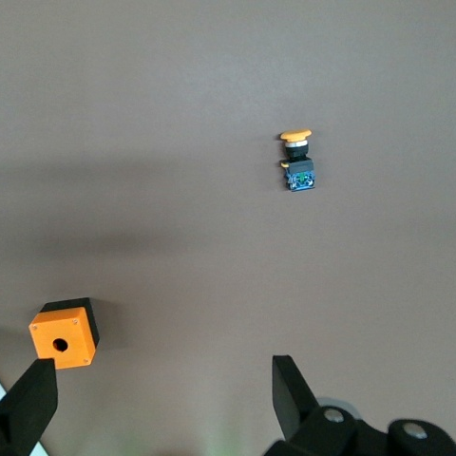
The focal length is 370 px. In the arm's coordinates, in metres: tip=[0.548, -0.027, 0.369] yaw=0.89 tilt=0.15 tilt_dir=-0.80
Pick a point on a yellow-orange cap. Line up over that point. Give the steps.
Yellow-orange cap: at (296, 135)
Going straight down, the gripper lands at: (182, 202)
Error right in the picture ≈ 0.148 m
Error up in the picture ≈ 0.092 m
Picture right, in the arm's axes = (cos(yaw), sin(yaw)) = (cos(0.89), sin(0.89)) = (0.629, 0.777)
Picture up, in the arm's axes = (-sin(yaw), cos(yaw)) = (-0.777, 0.629)
Move = error right · picture right + error up · picture up = 0.148 · (0.629, 0.777) + 0.092 · (-0.777, 0.629) = (0.022, 0.173) m
Goal = tip + move = (0.548, -0.027) + (0.022, 0.173) = (0.570, 0.146) m
Length of the move = √(0.022² + 0.173²) = 0.174 m
Lined up before the move (within 0.02 m)? 0.174 ≥ 0.02, so no
